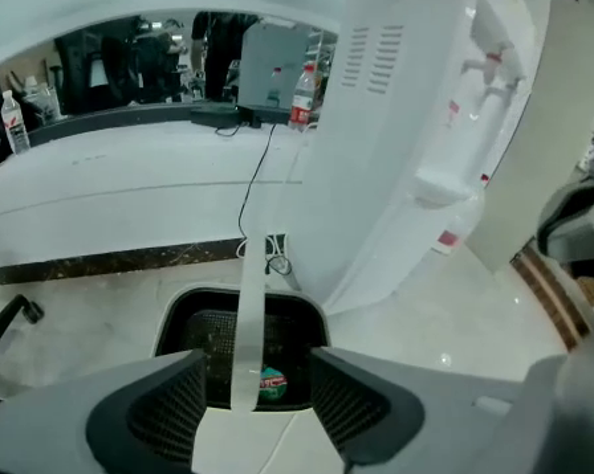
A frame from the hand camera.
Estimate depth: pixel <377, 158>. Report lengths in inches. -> The depth is 13.0 in.
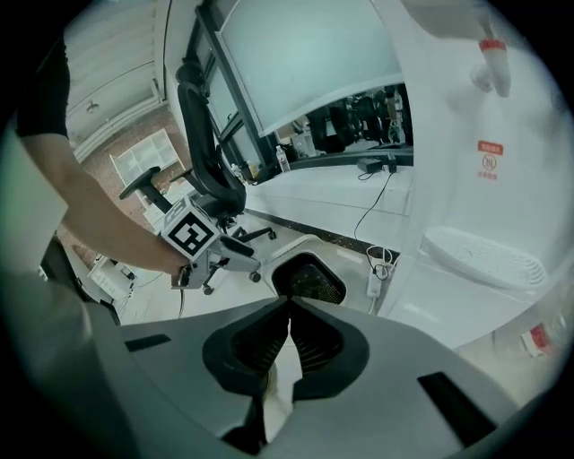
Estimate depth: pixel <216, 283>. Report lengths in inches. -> The depth is 34.8 in.
